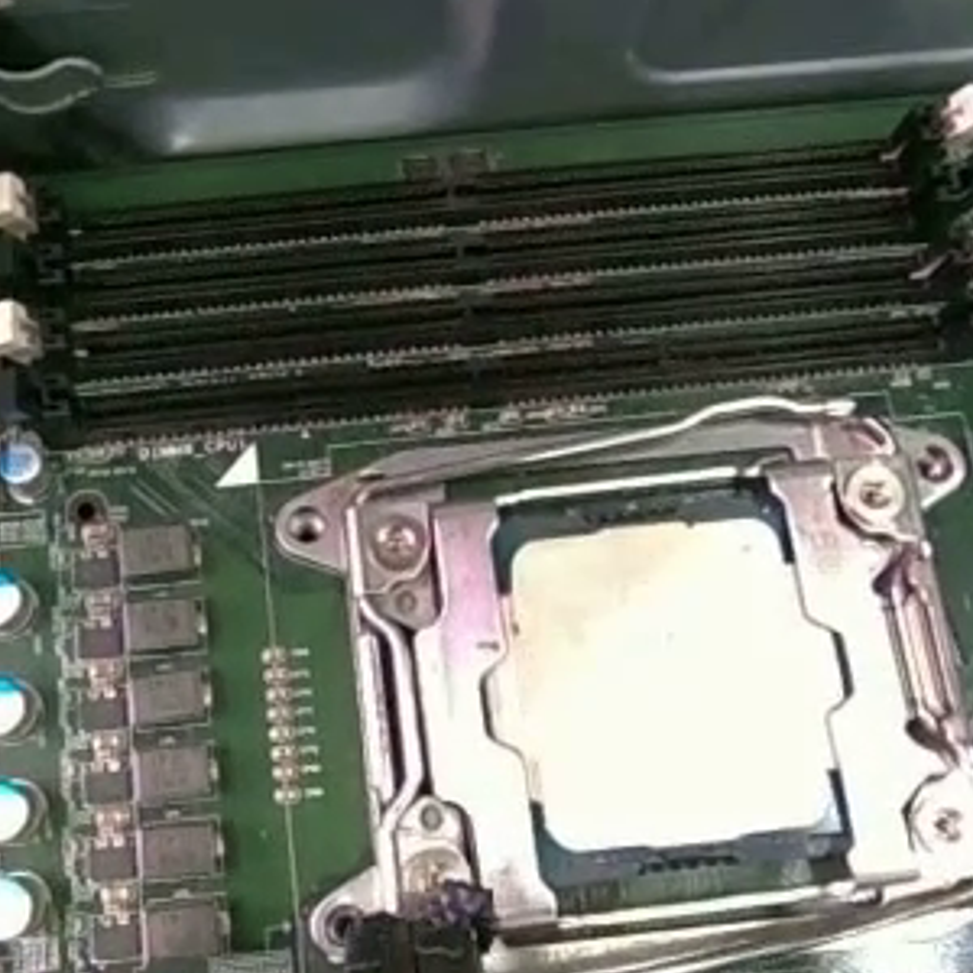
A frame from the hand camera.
The real width of the cpu is roughly 4.9 centimetres.
